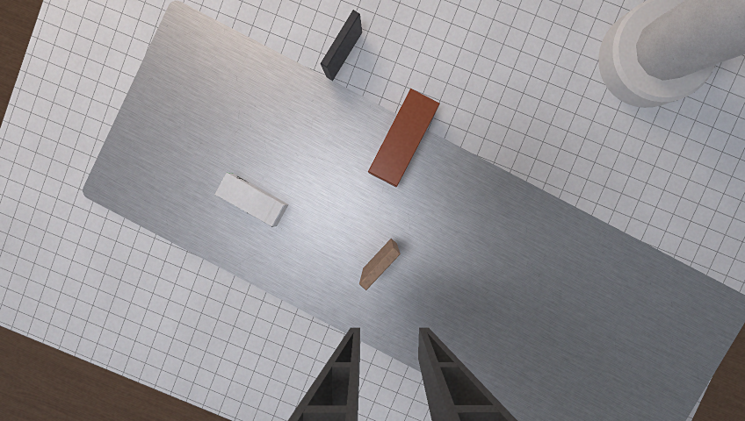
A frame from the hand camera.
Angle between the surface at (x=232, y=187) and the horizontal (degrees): 0
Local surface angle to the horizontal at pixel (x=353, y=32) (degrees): 89
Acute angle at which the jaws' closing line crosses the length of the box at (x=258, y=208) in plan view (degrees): 29
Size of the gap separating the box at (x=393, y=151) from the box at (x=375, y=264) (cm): 5
